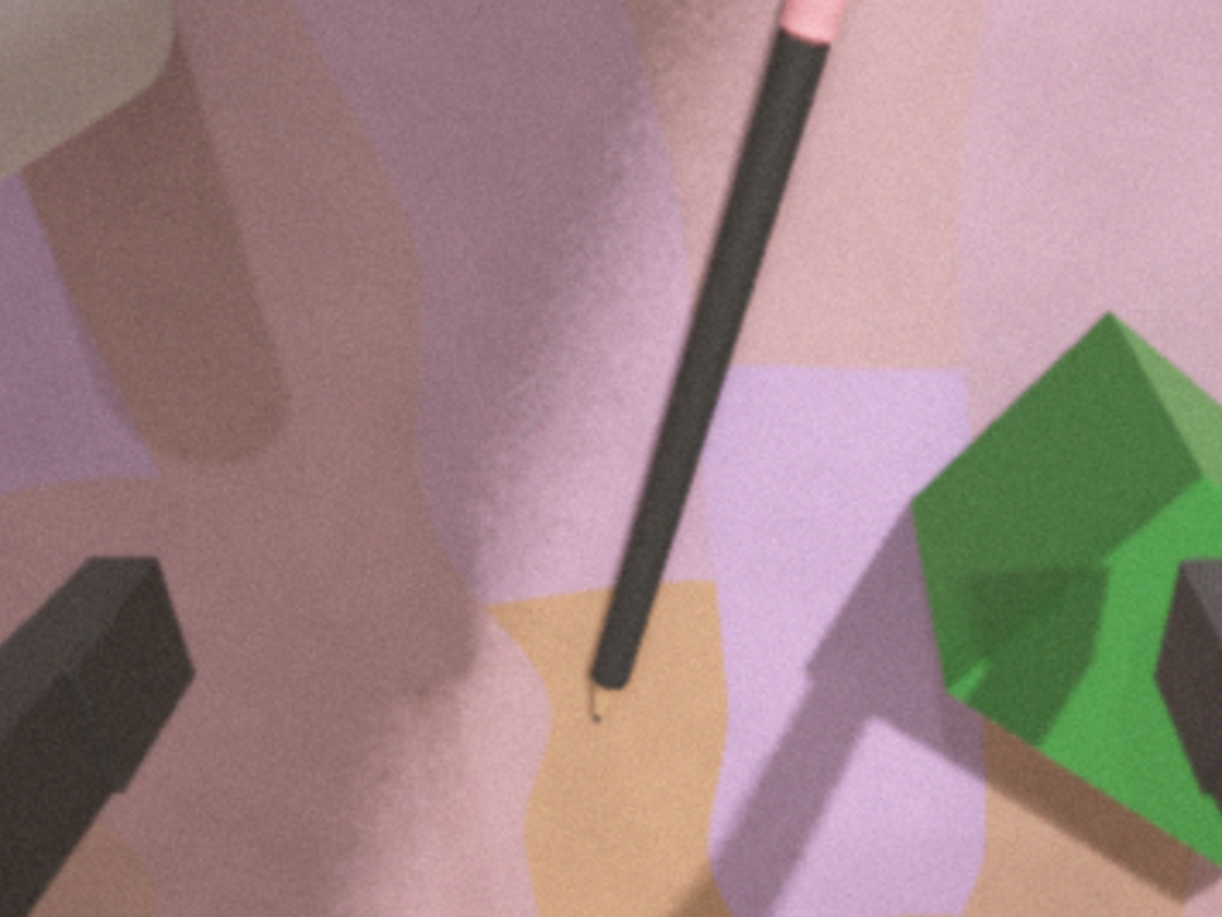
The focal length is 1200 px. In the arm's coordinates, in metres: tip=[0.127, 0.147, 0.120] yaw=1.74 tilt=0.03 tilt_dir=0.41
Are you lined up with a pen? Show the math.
Pen: pixel (729, 286)
Going straight down, the gripper lands at: (697, 362)
Offset right in the picture: about 0.005 m
Offset up in the picture: about 0.012 m
Picture right, in the arm's axes = (cos(yaw), sin(yaw)) = (cos(1.74), sin(1.74)) = (-0.168, 0.986)
Picture up, in the arm's axes = (-sin(yaw), cos(yaw)) = (-0.986, -0.168)
Move = offset right * picture right + offset up * picture up = 0.005 * (-0.168, 0.986) + 0.012 * (-0.986, -0.168) = (-0.013, 0.003) m
Goal = tip + move = (0.127, 0.147) + (-0.013, 0.003) = (0.114, 0.150) m
Distance to move = sqrt((-0.013)^2 + 0.003^2) = 0.013 m
Lined up (within 0.02 m)? 0.013 < 0.02, so yes
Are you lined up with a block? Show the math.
Block: pixel (1089, 595)
Going straight down, the gripper lands at: (697, 362)
Offset right in the picture: about 0.051 m
Offset up in the picture: about -0.013 m
Picture right, in the arm's axes = (cos(yaw), sin(yaw)) = (cos(1.74), sin(1.74)) = (-0.168, 0.986)
Picture up, in the arm's axes = (-sin(yaw), cos(yaw)) = (-0.986, -0.168)
Move = offset right * picture right + offset up * picture up = 0.051 * (-0.168, 0.986) + (-0.013) * (-0.986, -0.168) = (0.004, 0.052) m
Goal = tip + move = (0.127, 0.147) + (0.004, 0.052) = (0.131, 0.199) m
Distance to move = sqrt(0.004^2 + 0.052^2) = 0.052 m
Lined up (within 0.02 m)? 0.052 >= 0.02, so no
